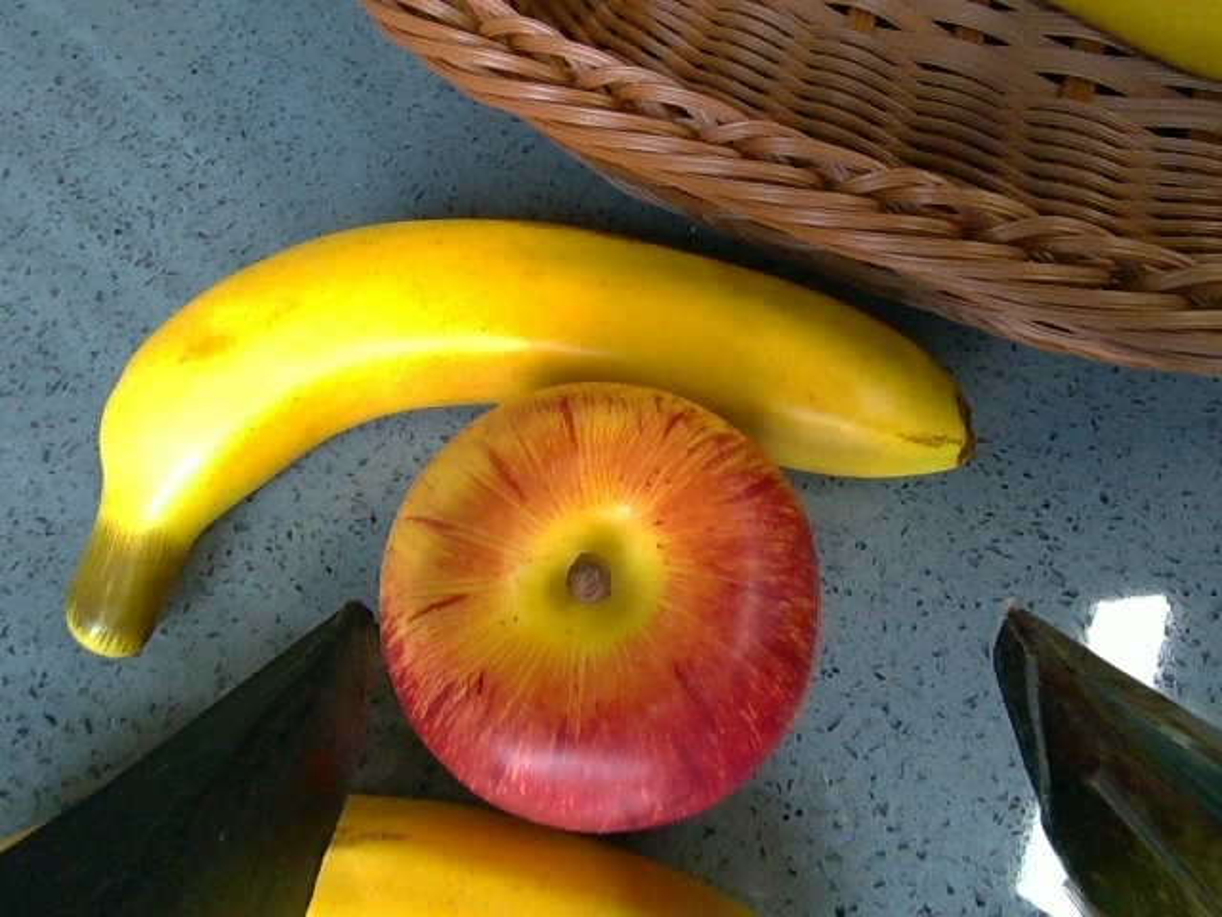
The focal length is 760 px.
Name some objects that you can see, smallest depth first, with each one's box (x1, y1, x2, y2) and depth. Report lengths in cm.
1. red apple: [380, 382, 819, 833]; 11.1 cm
2. yellow banana: [307, 797, 752, 917]; 12.2 cm
3. yellow banana: [67, 220, 974, 655]; 16.2 cm
4. brown wicker basket: [363, 0, 1222, 374]; 19.2 cm

